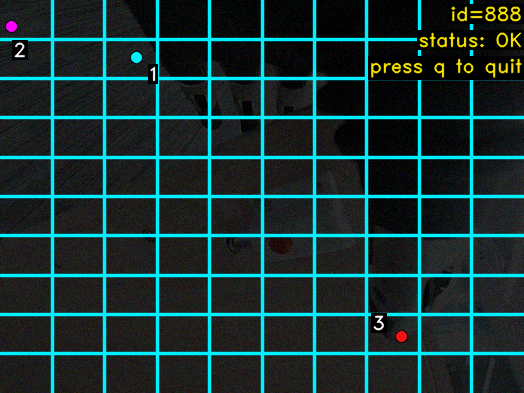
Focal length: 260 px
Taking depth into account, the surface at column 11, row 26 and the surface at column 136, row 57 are 48.1 centimeters apart.
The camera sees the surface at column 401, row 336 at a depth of 7.7 centimeters.
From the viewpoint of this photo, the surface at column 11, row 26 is 74.0 centimeters away.
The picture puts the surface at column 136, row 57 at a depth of 116.5 centimeters.
